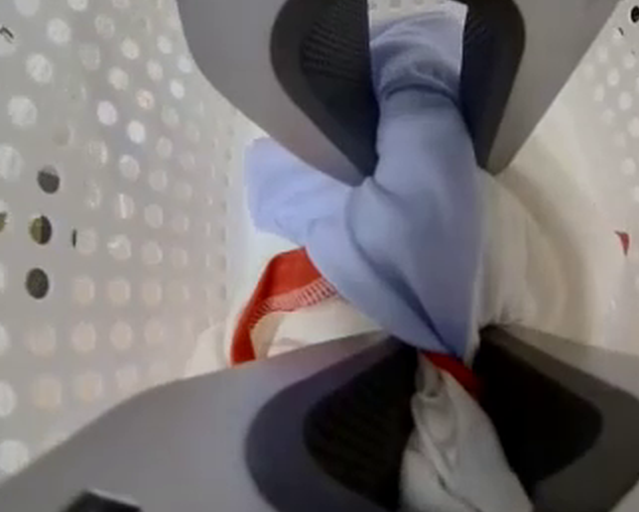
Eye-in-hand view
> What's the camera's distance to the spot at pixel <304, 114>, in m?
0.074
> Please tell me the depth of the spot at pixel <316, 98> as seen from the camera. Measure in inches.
2.8
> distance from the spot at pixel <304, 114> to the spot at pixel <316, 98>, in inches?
0.2
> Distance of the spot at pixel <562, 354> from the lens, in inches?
2.7
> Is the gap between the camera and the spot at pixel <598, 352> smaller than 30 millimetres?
No.
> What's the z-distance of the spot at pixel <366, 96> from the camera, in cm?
8.9
